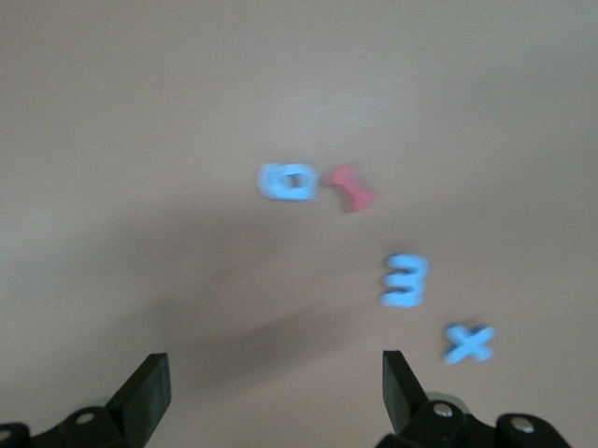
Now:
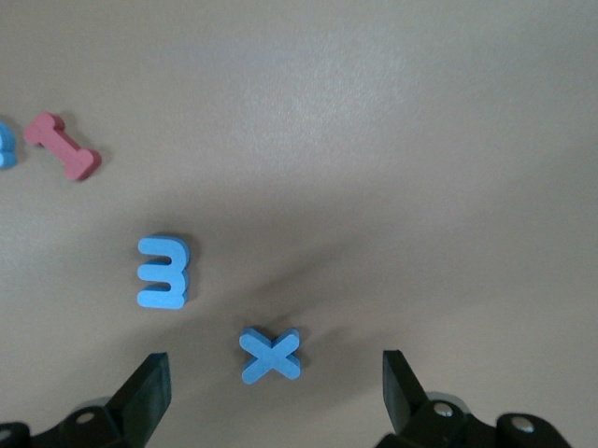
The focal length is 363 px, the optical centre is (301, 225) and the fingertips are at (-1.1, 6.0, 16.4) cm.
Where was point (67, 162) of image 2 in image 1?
[348, 198]
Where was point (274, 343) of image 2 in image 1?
[472, 334]
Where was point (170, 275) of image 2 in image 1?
[412, 282]
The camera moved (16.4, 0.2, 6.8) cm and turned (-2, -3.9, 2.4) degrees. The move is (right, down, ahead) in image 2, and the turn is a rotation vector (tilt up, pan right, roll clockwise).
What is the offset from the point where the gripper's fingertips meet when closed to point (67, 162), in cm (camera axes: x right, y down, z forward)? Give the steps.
Same point in image 1: (348, 198)
Lens distortion: small
Corrected for the turn = (348, 198) rotated by (2, 3.9, -2.4) degrees = (372, 182)
Shift in x = 372 − 67 = 305 px
Pixels from centre = 372 − 301 = 71 px
Depth = (focal length × move right − pixels from centre × move ahead) / shift = (363 × 16.4 − 71 × 6.8) / 305 = (5953.2 − 482.8) / 305 = 5470.4 / 305 = 17.9 cm
Right of the camera ≈ -11.7 cm
Down from the camera ≈ -3.1 cm
Offset = (right, down, depth) − fingertips = (-11.7, -3.1, 17.9) − (-1.1, 6.0, 16.4) = (-10.6, -9.1, 1.5) cm
If I closed now, would that point be between the fingertips? no
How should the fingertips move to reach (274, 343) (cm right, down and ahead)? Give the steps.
Same point in image 1: (472, 334)
Lens distortion: small
Corrected for the turn = (472, 334) rotated by (2, 3.9, -2.4) degrees = (506, 316)
Shift in x = 506 − 274 = 232 px
Pixels from centre = 506 − 301 = 205 px
Depth = (focal length × move right − pixels from centre × move ahead) / shift = (363 × 16.4 − 205 × 6.8) / 232 = (5953.2 − 1394) / 232 = 4559.2 / 232 = 19.7 cm
Right of the camera = (x − centre x) × depth / focal length = (274 − 301) × 19.7 / 363 = -1.5 cm
Down from the camera = (y − centre y) × depth / focal length = (343 − 225) × 19.7 / 363 = 6.4 cm
Offset = (right, down, depth) − fingertips = (-1.5, 6.4, 19.7) − (-1.1, 6.0, 16.4) = (-0.4, 0.4, 3.3) cm
If I closed now, would that point be between the fingertips? no
